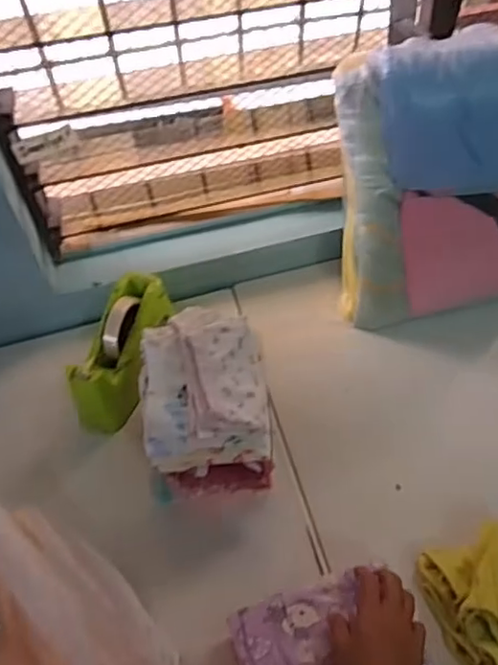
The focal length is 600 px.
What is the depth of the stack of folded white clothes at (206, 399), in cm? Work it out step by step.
Endpoints: (203, 307), (203, 493)
True size ≈ 22.0 cm
Size in the image = 493 - 307 = 186 px
Distance from the camera = focal length · true size / size in the image = 600 · 22.0 / 186 = 71.0 cm
